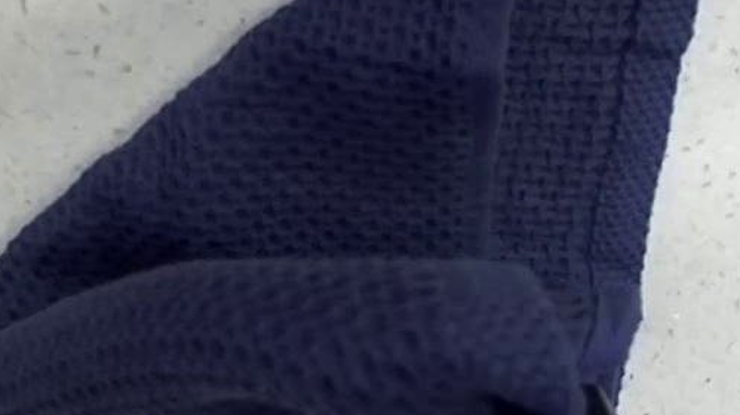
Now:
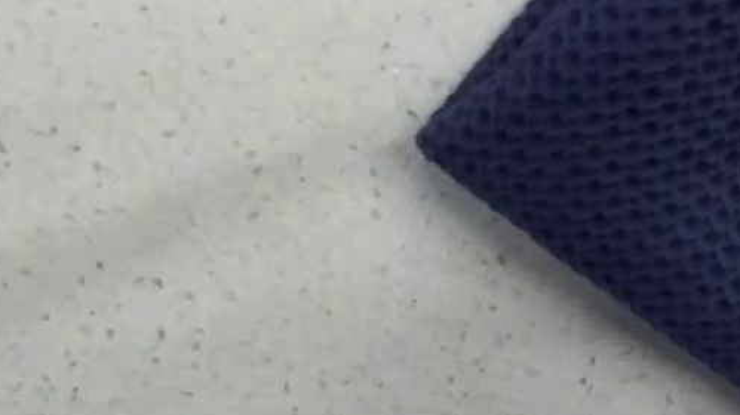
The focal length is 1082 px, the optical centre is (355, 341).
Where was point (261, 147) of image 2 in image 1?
out of view
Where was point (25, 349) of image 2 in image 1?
out of view
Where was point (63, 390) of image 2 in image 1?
out of view
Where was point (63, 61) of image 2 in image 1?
out of view
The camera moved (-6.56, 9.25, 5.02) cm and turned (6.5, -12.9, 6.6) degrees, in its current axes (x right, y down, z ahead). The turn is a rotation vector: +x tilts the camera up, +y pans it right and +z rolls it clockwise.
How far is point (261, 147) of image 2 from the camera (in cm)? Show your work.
Same point in image 1: out of view, so can't triangulate
Depth ≈ 27.0 cm
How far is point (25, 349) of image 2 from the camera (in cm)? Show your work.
Same point in image 1: out of view, so can't triangulate
Depth ≈ 29.4 cm
